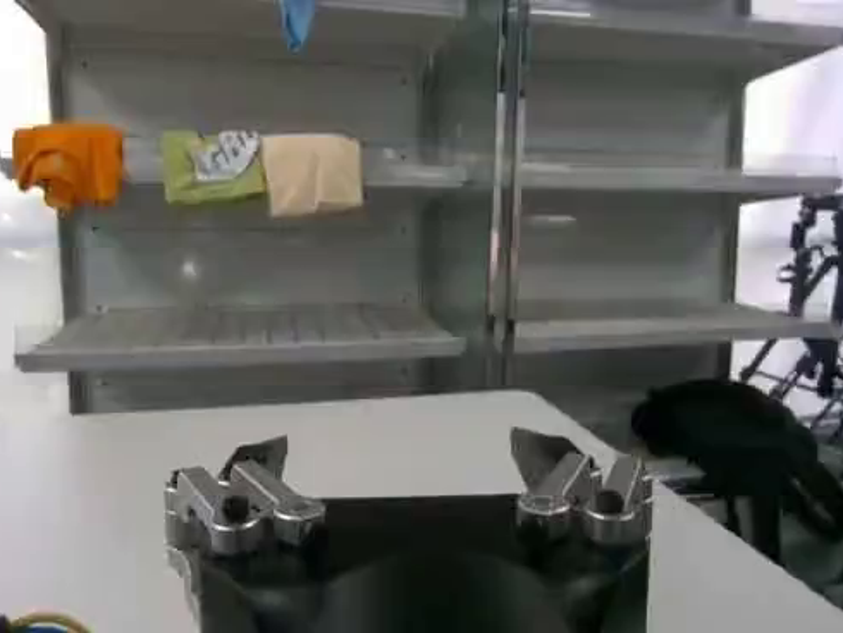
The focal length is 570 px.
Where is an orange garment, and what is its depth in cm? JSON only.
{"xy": [67, 155], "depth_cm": 103.5}
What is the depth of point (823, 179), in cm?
141.1
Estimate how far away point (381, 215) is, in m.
1.543
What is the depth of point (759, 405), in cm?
132.9
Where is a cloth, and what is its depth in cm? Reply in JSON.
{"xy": [312, 160], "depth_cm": 113.0}
